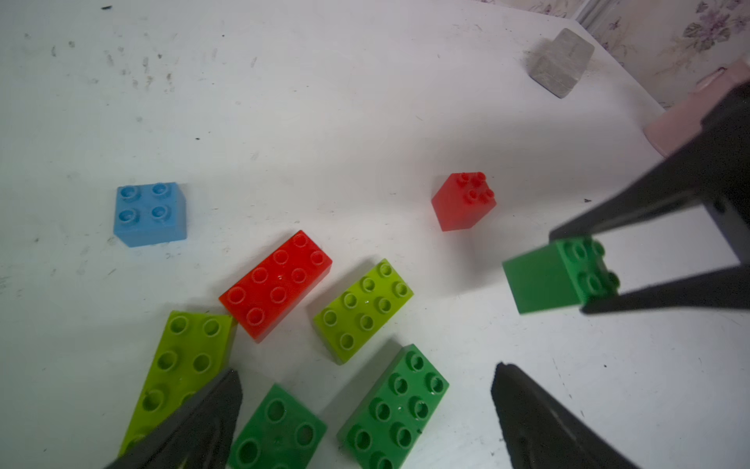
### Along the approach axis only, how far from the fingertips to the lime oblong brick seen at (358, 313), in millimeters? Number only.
65

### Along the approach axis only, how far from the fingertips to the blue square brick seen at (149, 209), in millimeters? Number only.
86

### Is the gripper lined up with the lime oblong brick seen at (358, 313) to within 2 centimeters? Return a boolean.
False

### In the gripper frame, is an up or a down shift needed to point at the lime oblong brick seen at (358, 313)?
down

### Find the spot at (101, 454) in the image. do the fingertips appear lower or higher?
Higher

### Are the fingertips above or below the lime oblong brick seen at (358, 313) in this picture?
Below

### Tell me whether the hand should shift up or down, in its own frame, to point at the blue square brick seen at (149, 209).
up

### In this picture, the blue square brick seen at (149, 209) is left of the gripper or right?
left

